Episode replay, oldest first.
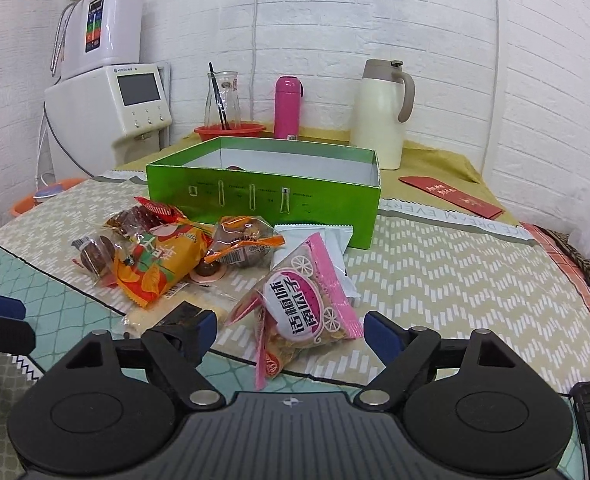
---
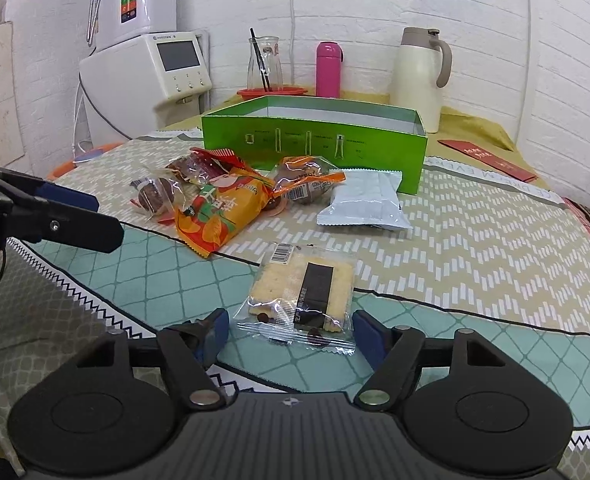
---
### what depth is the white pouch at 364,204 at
239mm.

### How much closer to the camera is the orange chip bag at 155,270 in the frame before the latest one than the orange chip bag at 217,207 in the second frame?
35mm.

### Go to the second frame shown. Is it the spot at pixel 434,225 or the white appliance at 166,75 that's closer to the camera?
The spot at pixel 434,225.

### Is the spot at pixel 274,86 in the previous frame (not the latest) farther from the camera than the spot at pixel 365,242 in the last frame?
Yes.

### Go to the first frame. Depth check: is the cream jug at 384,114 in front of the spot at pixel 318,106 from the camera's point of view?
Yes.

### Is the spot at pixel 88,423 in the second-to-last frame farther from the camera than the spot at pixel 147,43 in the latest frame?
No.

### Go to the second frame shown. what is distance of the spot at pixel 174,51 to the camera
663mm.

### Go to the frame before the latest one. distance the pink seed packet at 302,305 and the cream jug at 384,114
567mm.

